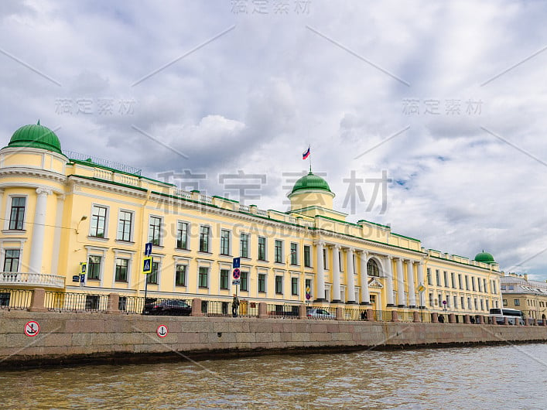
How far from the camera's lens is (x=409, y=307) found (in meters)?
55.5

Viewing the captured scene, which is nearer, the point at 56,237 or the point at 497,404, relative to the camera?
the point at 497,404

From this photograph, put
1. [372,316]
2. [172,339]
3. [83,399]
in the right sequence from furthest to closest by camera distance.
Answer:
[372,316] > [172,339] > [83,399]

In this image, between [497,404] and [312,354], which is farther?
[312,354]

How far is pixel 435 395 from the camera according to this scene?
14521mm

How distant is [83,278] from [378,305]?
3463 centimetres

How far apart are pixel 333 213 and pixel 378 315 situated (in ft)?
56.6

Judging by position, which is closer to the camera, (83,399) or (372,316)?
(83,399)

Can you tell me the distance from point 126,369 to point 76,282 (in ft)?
42.6

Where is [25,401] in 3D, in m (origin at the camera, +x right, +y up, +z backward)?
(-6.38, -5.04, -11.86)

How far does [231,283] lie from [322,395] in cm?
2466

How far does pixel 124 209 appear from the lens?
32658 mm

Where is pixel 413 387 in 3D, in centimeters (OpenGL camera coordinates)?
(477, -623, -1579)

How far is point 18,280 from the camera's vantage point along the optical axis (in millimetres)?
26741

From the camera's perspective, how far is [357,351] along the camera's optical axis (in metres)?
30.2

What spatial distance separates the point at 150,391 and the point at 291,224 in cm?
3181

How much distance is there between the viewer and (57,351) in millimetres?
18137

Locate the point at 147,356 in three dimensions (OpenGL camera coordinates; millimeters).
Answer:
(-5634, -6761, -20654)

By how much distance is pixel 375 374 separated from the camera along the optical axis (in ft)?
61.5

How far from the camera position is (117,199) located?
3237 centimetres

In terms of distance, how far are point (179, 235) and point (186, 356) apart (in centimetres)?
1496

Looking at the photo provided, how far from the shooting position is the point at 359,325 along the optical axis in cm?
3175

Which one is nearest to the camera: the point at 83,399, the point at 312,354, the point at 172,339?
the point at 83,399
